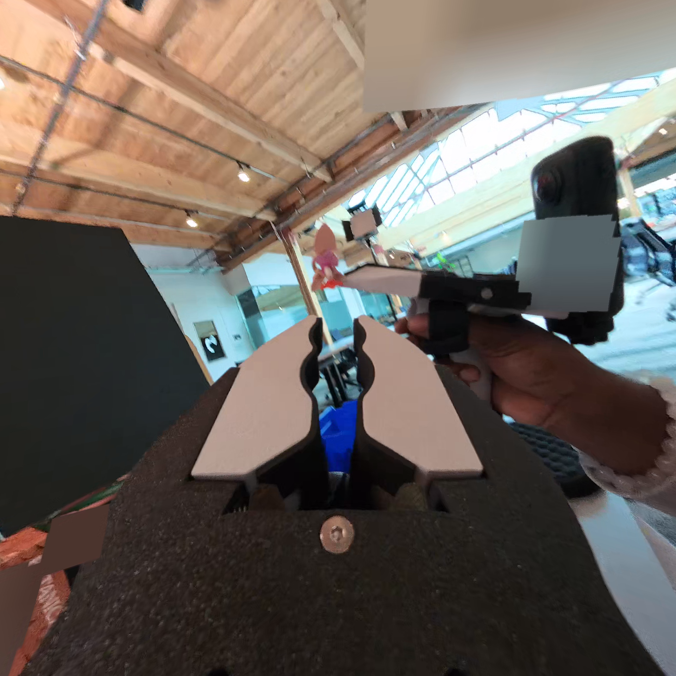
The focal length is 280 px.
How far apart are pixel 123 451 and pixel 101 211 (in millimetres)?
4711

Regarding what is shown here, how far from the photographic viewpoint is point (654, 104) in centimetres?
405.9

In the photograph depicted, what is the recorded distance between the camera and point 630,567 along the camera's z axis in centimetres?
23.3

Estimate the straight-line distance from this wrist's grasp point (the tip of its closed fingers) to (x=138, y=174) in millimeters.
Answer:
4084

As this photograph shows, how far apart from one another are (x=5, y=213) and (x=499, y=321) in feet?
15.986

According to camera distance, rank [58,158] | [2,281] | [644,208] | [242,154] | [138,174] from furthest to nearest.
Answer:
1. [644,208]
2. [242,154]
3. [138,174]
4. [58,158]
5. [2,281]

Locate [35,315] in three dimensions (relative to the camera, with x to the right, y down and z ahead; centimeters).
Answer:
(-40.5, -3.0, 37.9)

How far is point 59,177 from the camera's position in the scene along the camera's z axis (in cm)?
299.0

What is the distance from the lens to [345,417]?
647 millimetres

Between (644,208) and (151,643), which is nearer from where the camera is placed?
(151,643)

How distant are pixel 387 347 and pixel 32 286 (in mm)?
535

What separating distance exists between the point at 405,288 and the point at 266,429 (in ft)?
0.430

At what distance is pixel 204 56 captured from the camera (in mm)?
2348

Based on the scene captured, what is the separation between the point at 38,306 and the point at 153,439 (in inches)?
9.41

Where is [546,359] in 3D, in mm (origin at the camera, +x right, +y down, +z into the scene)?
(126, 13, 171)

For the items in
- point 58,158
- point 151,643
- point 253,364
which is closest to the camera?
point 151,643

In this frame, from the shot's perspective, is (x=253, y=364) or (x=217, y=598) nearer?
(x=217, y=598)

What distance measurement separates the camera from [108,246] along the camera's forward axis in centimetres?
50.6

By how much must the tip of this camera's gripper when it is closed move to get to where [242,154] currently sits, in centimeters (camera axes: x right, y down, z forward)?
(-121.1, -231.3, 344.9)

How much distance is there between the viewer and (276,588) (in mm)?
44

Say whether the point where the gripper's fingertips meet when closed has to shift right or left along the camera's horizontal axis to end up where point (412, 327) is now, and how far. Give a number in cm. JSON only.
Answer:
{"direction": "right", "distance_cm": 4.9}

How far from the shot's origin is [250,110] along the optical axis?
3.011 metres

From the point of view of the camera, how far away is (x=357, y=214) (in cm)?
232.2

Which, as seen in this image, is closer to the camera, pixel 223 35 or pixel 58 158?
pixel 223 35

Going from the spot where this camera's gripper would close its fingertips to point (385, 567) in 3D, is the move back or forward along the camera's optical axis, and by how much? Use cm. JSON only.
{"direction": "back", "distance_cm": 9.8}

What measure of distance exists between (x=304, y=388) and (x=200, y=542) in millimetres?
44

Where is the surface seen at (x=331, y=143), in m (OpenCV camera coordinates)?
(-0.096, -2.728, 3.970)
